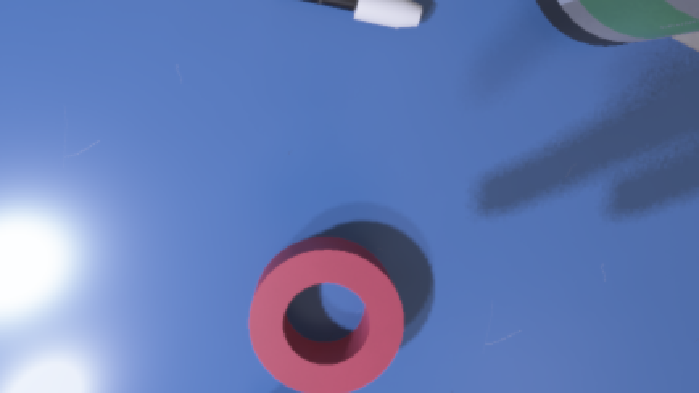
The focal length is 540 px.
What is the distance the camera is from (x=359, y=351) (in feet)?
0.660

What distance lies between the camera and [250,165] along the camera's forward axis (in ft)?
0.672

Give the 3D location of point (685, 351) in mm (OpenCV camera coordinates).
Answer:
(136, 63, 232)

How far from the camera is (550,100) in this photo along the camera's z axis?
21.0 centimetres

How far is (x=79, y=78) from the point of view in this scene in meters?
0.194

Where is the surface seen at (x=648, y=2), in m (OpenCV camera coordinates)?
(0.079, -0.051, 0.152)

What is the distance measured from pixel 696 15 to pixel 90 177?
0.650ft

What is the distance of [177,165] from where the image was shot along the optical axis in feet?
0.665

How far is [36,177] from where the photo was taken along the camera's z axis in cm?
19.9

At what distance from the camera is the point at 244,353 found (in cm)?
21.8

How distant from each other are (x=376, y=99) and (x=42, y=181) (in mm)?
131

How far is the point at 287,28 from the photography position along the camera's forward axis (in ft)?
0.647

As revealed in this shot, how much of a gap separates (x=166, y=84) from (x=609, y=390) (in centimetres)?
21.6
